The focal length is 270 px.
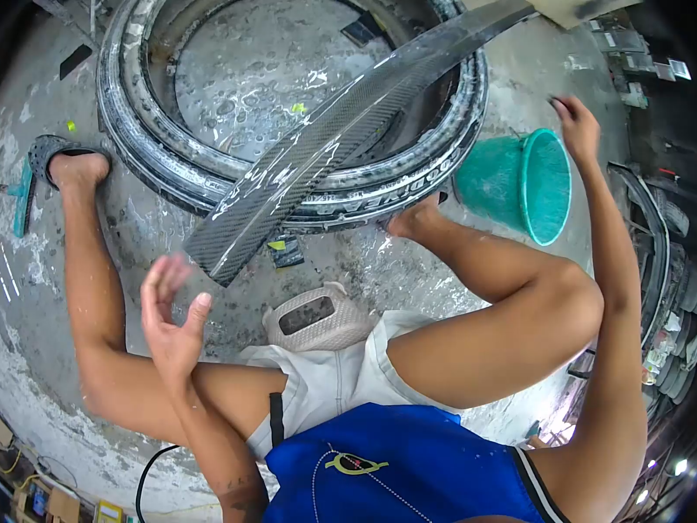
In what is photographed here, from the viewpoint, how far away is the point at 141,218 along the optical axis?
0.441 meters

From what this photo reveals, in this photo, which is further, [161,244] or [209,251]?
[161,244]

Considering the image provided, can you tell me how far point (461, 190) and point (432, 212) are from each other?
211 mm

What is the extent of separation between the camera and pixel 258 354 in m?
0.451

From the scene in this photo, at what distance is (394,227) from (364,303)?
0.727 feet

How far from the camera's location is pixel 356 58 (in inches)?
19.65

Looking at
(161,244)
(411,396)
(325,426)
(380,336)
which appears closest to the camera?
(325,426)

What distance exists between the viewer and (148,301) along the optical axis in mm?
238

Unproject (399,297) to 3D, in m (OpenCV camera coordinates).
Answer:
(0.139, 0.098, 0.721)

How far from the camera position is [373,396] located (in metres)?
0.365

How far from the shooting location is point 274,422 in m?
0.344

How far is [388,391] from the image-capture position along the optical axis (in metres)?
0.368

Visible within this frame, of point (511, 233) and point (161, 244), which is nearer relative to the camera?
point (161, 244)

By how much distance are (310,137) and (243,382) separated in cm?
35.2

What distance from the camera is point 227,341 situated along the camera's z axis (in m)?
0.590

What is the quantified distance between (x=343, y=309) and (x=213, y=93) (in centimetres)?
53.7

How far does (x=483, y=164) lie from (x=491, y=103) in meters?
0.312

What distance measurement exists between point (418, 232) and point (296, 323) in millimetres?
359

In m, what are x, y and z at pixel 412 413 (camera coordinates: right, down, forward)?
(0.093, 0.213, 0.328)

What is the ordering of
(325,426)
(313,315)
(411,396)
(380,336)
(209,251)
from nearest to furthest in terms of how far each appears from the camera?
(209,251) → (325,426) → (411,396) → (380,336) → (313,315)

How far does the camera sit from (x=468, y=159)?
57.5cm

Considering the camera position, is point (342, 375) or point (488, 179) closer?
point (342, 375)

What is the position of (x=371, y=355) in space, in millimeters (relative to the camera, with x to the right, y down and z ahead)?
(37, 148, 406)
